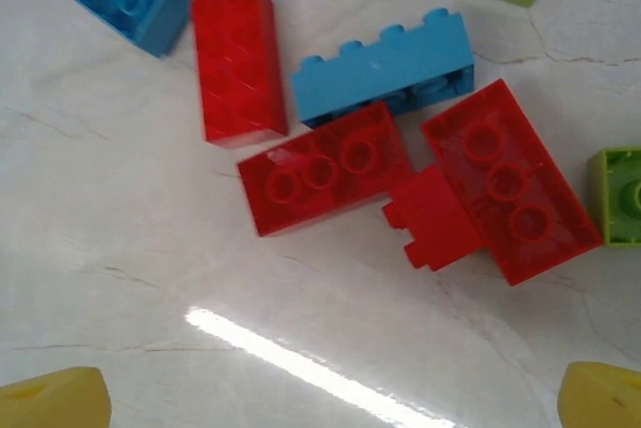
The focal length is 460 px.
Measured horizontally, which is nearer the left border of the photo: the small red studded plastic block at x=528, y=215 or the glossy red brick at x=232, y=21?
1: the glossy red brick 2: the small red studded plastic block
1

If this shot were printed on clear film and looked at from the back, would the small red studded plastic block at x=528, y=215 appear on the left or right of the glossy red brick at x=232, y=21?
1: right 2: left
2

